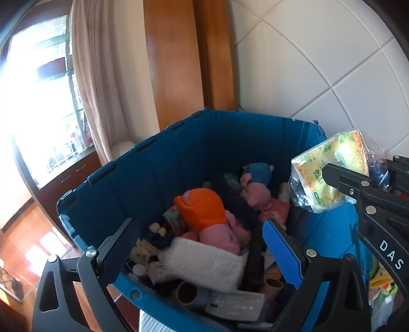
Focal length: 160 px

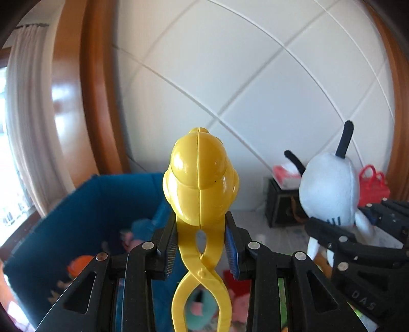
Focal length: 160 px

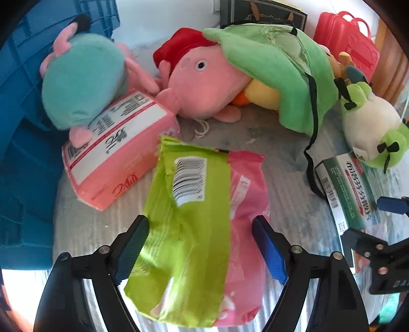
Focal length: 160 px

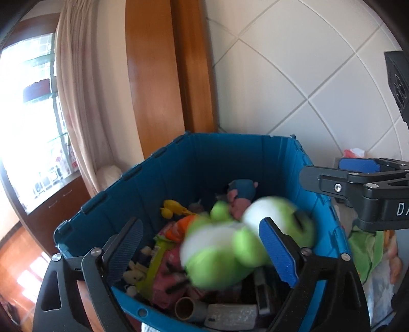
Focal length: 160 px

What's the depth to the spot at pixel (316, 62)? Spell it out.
four hundred three millimetres
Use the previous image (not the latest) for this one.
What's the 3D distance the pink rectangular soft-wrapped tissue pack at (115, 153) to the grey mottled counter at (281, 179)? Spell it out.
one hundred forty-eight millimetres
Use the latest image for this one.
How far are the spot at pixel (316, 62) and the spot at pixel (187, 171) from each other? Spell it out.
six hundred eighty-eight millimetres
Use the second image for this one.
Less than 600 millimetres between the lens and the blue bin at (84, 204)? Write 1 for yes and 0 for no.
1
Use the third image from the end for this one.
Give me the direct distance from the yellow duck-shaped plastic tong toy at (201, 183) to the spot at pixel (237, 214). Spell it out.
six hundred forty-three millimetres
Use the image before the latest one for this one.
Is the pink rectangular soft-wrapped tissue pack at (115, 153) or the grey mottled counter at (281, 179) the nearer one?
the pink rectangular soft-wrapped tissue pack
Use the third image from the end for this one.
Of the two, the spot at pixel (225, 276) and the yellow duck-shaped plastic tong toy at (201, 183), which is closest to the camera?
the yellow duck-shaped plastic tong toy at (201, 183)
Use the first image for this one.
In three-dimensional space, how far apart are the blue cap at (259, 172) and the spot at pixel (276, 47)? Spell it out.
five hundred two millimetres
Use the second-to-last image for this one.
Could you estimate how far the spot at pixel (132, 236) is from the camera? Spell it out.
seventy-seven millimetres
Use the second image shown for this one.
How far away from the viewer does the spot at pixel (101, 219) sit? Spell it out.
four hundred seventy-eight millimetres
